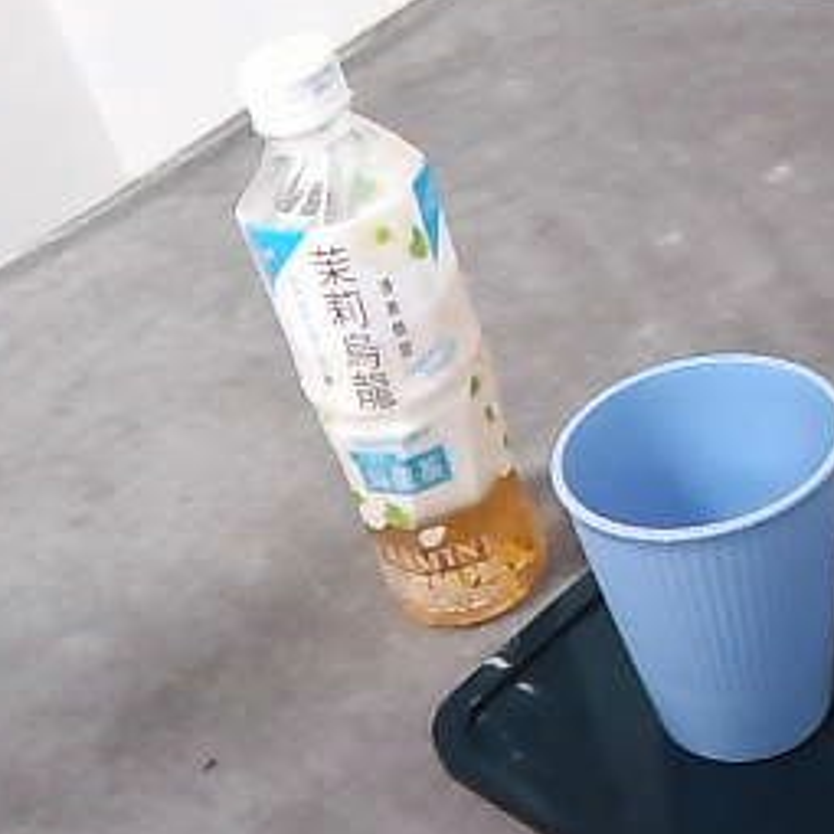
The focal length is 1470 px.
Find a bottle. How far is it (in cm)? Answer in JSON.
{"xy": [345, 227], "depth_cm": 43.0}
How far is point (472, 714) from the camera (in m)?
0.508
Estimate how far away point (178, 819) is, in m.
0.519
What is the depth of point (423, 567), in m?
0.525
